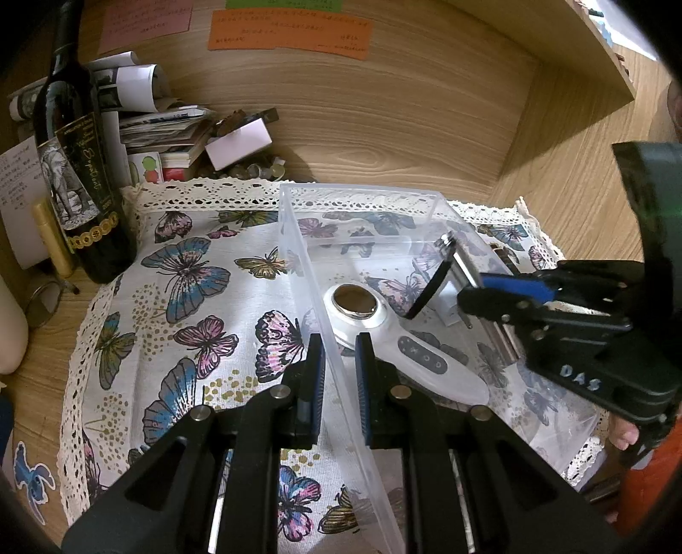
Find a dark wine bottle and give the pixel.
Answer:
(81, 179)

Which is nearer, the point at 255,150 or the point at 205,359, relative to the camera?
the point at 205,359

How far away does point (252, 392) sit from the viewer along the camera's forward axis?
0.147m

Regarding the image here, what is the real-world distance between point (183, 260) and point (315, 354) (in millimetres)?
180

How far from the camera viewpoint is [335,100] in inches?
11.81

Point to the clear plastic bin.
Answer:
(362, 196)

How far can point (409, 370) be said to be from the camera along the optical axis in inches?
6.48

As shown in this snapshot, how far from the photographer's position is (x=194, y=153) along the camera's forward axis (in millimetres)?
224

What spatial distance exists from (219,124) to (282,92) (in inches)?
4.21

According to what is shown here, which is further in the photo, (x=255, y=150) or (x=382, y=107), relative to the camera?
(x=382, y=107)

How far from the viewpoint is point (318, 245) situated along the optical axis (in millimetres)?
262

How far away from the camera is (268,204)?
0.273m

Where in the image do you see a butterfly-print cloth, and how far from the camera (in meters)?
[183,307], 0.185 meters

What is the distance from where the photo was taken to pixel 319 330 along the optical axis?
0.122 metres

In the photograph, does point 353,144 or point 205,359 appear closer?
point 205,359

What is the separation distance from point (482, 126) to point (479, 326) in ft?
1.168

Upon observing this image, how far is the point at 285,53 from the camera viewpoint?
237 mm

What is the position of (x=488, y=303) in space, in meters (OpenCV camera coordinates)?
(0.087, 0.016, 0.138)

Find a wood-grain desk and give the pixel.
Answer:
(39,341)

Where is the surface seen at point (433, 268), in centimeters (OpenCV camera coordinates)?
(10.3, -0.8, 28.0)

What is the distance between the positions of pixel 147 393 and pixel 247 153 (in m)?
0.254
